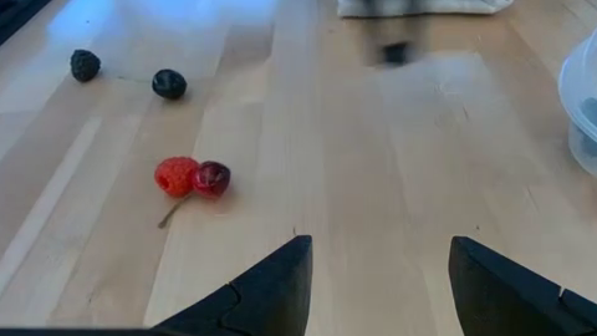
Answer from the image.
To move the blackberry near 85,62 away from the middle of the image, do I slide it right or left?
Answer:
left
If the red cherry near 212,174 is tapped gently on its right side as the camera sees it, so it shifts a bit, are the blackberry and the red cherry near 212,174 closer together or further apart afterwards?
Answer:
closer together
